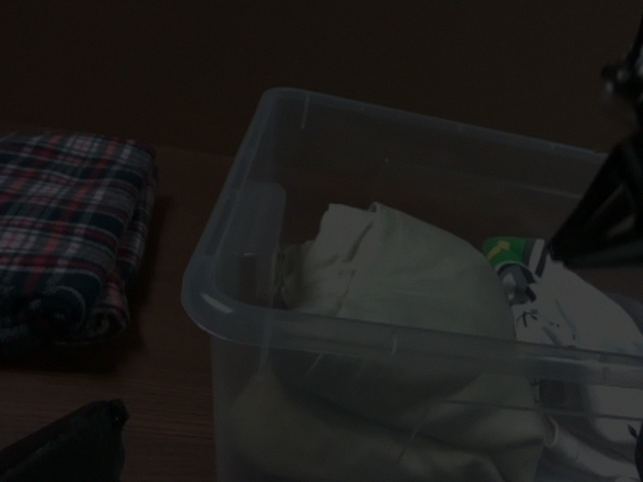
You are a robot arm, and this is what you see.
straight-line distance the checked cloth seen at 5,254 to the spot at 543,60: 52.0 cm
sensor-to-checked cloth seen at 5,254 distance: 31.7 cm
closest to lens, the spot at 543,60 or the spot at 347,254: The spot at 347,254
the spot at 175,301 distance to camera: 38.7 cm
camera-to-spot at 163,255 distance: 43.4 cm
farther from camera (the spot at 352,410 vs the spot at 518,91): The spot at 518,91
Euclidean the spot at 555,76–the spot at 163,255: 44.6 cm
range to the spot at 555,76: 56.4 cm
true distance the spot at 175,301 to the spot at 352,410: 21.0 cm
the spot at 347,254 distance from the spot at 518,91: 35.2 cm
